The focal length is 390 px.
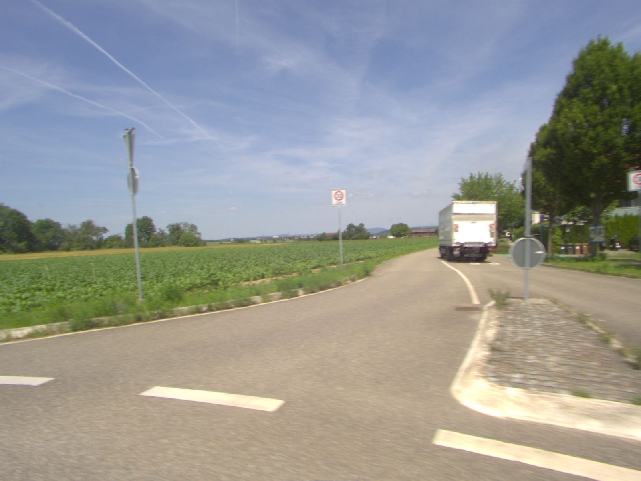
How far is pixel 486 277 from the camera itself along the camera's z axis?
14431mm

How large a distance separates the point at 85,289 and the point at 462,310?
15.2m

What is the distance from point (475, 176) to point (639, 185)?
2853 cm

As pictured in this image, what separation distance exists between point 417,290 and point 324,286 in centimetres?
268

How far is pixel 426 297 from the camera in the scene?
980 centimetres

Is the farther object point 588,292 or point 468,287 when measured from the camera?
point 468,287

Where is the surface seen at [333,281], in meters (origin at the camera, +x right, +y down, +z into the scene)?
(0.42, 1.24, 12.14)

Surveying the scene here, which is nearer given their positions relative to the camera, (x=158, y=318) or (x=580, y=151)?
(x=158, y=318)

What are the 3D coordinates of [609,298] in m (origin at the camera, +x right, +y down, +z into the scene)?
(6.64, 1.27, 9.01)

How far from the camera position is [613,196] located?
18178mm

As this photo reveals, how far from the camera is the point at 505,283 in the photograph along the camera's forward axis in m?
12.5

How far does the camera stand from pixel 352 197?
16.1m

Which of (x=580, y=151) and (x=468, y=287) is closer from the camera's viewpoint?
(x=468, y=287)

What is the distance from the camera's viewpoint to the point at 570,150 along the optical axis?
17.6 meters

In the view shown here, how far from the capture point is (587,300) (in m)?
8.75

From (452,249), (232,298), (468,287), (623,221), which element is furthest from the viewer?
(623,221)

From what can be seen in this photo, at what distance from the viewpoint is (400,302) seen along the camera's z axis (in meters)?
9.09

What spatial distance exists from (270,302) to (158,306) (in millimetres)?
2653

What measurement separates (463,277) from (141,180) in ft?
37.9

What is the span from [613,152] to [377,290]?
12.5m

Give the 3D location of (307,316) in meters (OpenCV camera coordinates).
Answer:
(-0.26, 1.44, 7.71)

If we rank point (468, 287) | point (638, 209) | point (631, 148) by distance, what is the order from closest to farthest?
point (468, 287)
point (631, 148)
point (638, 209)

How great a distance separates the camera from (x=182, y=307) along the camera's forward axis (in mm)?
8461
